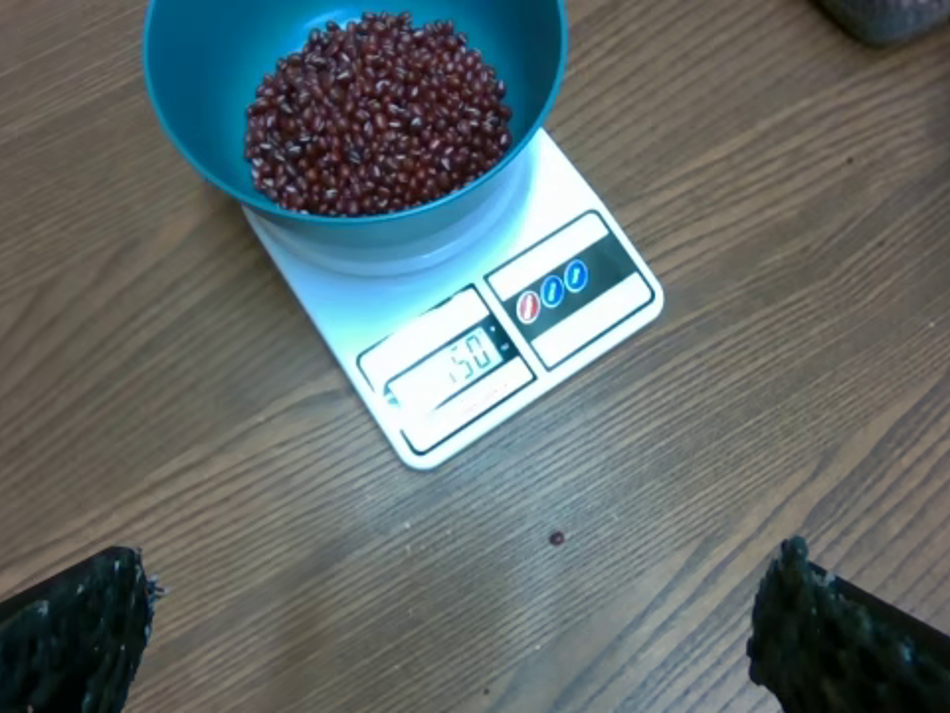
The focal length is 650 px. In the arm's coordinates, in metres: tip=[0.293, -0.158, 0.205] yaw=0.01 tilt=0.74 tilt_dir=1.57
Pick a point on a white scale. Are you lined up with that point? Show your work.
White scale: pixel (464, 325)
Going straight down, the gripper lands at: (454, 561)
Error right in the image ≈ 0.003 m
Error up in the image ≈ 0.108 m
Image right, in the arm's axes = (cos(yaw), sin(yaw)) = (cos(0.01), sin(0.01)) = (1.000, 0.010)
Image up, in the arm's axes = (-sin(yaw), cos(yaw)) = (-0.010, 1.000)
Move = error right × image right + error up × image up = 0.003 × (1.000, 0.010) + 0.108 × (-0.010, 1.000) = (0.002, 0.108) m
Goal = tip + move = (0.293, -0.158) + (0.002, 0.108) = (0.295, -0.050) m
Distance to move = √(0.002² + 0.108²) = 0.108 m
Lined up (within 0.02 m)? 0.108 ≥ 0.02, so no
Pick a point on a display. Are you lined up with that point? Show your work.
Display: pixel (454, 367)
Going straight down, the gripper lands at: (454, 561)
Error right in the image ≈ -0.001 m
Error up in the image ≈ 0.088 m
Image right, in the arm's axes = (cos(yaw), sin(yaw)) = (cos(0.01), sin(0.01)) = (1.000, 0.010)
Image up, in the arm's axes = (-sin(yaw), cos(yaw)) = (-0.010, 1.000)
Move = error right × image right + error up × image up = -0.001 × (1.000, 0.010) + 0.088 × (-0.010, 1.000) = (-0.002, 0.088) m
Goal = tip + move = (0.293, -0.158) + (-0.002, 0.088) = (0.291, -0.070) m
Distance to move = √((-0.002)² + 0.088²) = 0.088 m
Lined up (within 0.02 m)? 0.088 ≥ 0.02, so no
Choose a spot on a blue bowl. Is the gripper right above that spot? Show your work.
Blue bowl: pixel (216, 40)
Going straight down, the gripper lands at: (454, 561)
Error right in the image ≈ -0.110 m
Error up in the image ≈ 0.220 m
Image right, in the arm's axes = (cos(yaw), sin(yaw)) = (cos(0.01), sin(0.01)) = (1.000, 0.010)
Image up, in the arm's axes = (-sin(yaw), cos(yaw)) = (-0.010, 1.000)
Move = error right × image right + error up × image up = -0.110 × (1.000, 0.010) + 0.220 × (-0.010, 1.000) = (-0.112, 0.219) m
Goal = tip + move = (0.293, -0.158) + (-0.112, 0.219) = (0.181, 0.061) m
Distance to move = √((-0.112)² + 0.219²) = 0.246 m
Lined up (within 0.02 m)? 0.246 ≥ 0.02, so no
